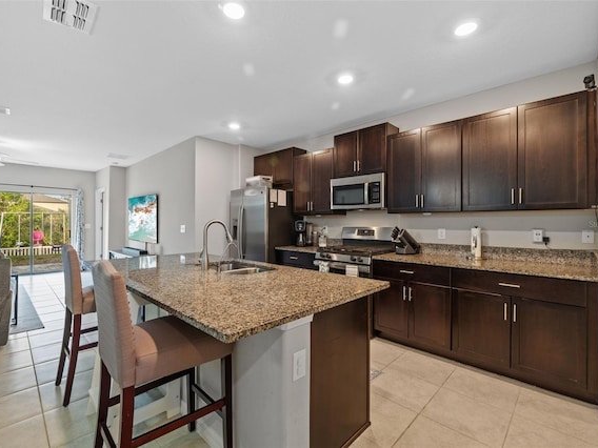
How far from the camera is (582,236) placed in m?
2.49

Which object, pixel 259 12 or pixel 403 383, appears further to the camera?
pixel 403 383

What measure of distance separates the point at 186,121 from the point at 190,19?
197 centimetres

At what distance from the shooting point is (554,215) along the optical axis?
103 inches

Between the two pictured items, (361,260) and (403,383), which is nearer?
(403,383)

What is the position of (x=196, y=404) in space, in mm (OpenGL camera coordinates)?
(-635, -1111, -1772)

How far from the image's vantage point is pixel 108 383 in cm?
139

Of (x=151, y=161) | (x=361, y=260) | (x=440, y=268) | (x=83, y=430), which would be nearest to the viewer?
(x=83, y=430)

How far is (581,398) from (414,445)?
1408 mm

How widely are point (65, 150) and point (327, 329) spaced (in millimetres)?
5999

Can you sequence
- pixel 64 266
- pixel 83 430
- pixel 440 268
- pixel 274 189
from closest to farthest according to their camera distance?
1. pixel 83 430
2. pixel 64 266
3. pixel 440 268
4. pixel 274 189

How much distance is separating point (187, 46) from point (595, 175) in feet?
10.3

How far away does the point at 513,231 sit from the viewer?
2822 mm

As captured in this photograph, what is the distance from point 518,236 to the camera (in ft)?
9.16

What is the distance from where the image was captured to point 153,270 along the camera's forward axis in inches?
82.6

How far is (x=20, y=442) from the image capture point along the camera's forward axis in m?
1.63

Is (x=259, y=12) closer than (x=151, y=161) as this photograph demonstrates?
Yes

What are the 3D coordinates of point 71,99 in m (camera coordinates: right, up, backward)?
(-2.40, 1.31, -2.98)

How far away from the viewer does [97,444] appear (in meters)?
1.42

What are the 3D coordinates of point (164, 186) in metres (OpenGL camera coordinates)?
(-2.38, 0.66, -5.06)

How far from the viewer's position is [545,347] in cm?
222

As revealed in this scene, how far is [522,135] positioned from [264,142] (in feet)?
11.1

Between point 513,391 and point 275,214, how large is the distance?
313 cm
